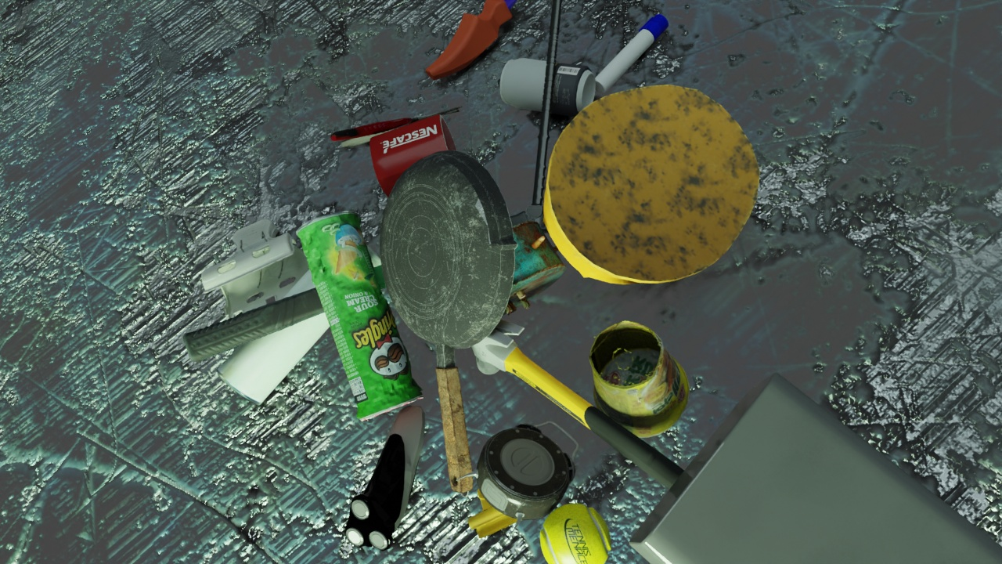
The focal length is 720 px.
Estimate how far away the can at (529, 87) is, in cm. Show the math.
Edge pixels: (499, 81), (596, 94)
Actual size across the line of sight ≈ 12.8 cm
Size in the image = √((596 − 499)² + (94 − 81)²) = 98 px
Distance = focal length × actual size ÷ size in the image = 720 × 12.8 ÷ 98 = 94.0 cm
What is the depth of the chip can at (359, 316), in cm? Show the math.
Edge pixels: (324, 215), (390, 411)
Actual size across the line of sight ≈ 22.5 cm
Size in the image = √((390 − 324)² + (411 − 215)²) = 207 px
Distance = focal length × actual size ÷ size in the image = 720 × 22.5 ÷ 207 = 78.3 cm
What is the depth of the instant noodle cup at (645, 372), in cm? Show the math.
Edge pixels: (639, 323), (639, 436)
Actual size across the line of sight ≈ 11.2 cm
Size in the image = 436 − 323 = 113 px
Distance = focal length × actual size ÷ size in the image = 720 × 11.2 ÷ 113 = 71.4 cm
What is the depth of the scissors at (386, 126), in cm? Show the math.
Edge pixels: (331, 139), (460, 110)
Actual size across the line of sight ≈ 18.0 cm
Size in the image = √((460 − 331)² + (139 − 110)²) = 132 px
Distance = focal length × actual size ÷ size in the image = 720 × 18.0 ÷ 132 = 98.2 cm
